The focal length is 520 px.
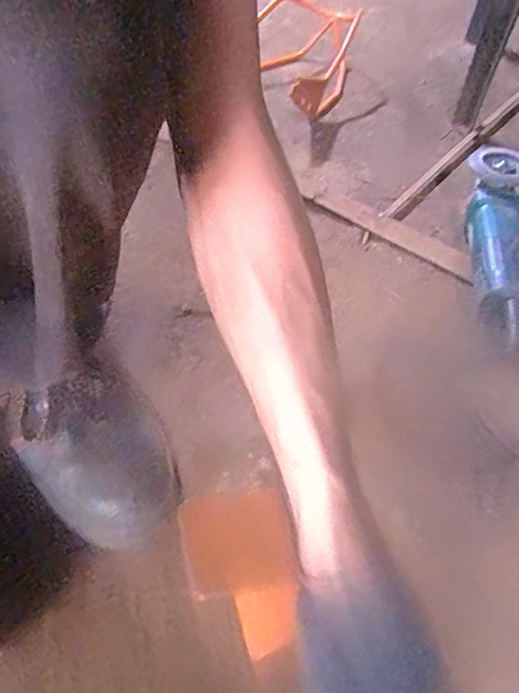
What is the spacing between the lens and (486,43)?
0.824m

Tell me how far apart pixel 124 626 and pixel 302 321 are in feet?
0.927

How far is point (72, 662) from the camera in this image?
379mm

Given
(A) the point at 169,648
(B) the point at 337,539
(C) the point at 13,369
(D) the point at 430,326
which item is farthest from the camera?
(D) the point at 430,326

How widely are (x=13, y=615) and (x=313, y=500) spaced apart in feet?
0.856

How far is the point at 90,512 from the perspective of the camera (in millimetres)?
409

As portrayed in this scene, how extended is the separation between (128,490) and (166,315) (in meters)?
0.249

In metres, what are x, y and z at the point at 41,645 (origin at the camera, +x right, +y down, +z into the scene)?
(-0.155, 0.214, 0.381)

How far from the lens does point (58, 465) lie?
1.389 feet

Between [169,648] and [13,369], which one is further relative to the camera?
[169,648]

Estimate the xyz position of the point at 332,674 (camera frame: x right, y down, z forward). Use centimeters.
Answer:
(3.6, 16.2, 25.4)

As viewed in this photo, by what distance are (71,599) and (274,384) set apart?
0.257 meters

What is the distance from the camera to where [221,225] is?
11.26 inches

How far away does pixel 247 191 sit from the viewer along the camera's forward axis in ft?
0.911

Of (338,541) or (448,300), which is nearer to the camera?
(338,541)

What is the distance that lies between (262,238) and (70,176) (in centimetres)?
10.3

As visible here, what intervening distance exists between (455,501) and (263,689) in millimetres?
233

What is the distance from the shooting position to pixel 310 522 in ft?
0.891

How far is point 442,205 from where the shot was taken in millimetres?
763

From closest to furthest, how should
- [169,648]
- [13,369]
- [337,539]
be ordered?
[337,539] < [13,369] < [169,648]

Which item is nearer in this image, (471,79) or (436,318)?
(436,318)

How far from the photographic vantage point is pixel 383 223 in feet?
2.308

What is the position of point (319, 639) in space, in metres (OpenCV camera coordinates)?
(0.031, 0.148, 0.261)
